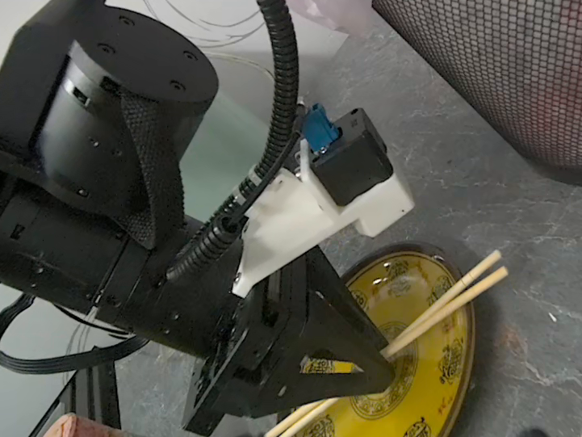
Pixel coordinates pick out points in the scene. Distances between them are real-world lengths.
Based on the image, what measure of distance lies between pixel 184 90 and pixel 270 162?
43 millimetres

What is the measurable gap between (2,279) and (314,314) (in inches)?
5.02

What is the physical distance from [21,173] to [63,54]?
0.048 metres

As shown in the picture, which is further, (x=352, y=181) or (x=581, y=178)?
(x=581, y=178)

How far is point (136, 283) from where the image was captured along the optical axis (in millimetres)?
249

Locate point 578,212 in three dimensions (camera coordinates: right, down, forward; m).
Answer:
(0.156, -0.003, 0.272)

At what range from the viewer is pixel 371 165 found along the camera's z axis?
0.231m

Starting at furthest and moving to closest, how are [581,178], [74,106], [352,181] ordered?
[581,178] → [352,181] → [74,106]

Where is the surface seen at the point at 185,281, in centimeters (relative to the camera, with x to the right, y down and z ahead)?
(-4.1, 2.3, 24.1)

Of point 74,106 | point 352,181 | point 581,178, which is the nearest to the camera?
point 74,106

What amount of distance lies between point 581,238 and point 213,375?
190mm

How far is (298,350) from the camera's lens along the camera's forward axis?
25.9 cm

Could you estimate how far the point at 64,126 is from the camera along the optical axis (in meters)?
0.209

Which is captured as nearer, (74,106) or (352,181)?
(74,106)

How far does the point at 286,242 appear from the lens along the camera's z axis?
0.246 metres

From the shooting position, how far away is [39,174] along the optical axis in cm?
22.2

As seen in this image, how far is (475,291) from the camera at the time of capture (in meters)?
0.287

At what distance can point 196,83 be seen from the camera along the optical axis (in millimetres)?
218

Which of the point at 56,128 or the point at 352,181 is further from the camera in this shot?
the point at 352,181

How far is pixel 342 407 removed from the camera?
1.116 feet

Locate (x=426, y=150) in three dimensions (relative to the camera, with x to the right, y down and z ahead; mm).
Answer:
(109, -51, 419)

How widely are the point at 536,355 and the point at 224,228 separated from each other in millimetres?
160

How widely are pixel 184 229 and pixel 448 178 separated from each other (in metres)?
0.201
